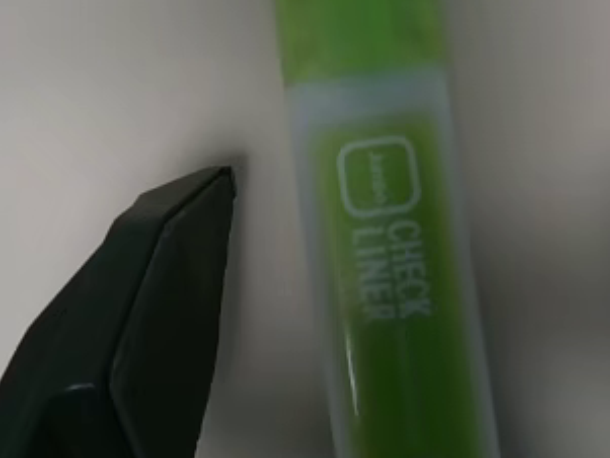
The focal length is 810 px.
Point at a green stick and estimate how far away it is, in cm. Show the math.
Pixel: (371, 219)
Edges: (300, 199), (456, 178)
Size in pixels = sqrt((456 - 300)^2 + (199 - 178)^2) = 157 px
Physical size: about 2.3 cm
Distance = focal length * physical size / size in pixels = 810 * 2.3 / 157 = 11.9 cm
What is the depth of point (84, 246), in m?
0.124
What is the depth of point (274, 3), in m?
0.124
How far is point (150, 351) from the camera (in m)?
0.086
